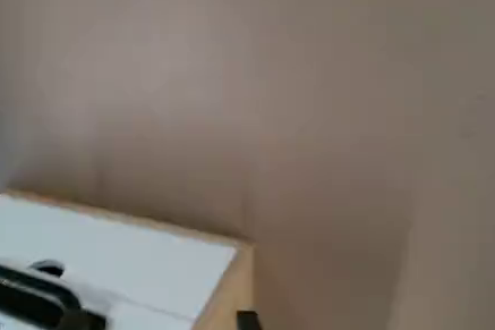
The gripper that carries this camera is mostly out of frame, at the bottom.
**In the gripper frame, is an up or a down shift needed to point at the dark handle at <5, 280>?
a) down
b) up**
a) down

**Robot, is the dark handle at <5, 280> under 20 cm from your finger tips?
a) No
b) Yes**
a) No

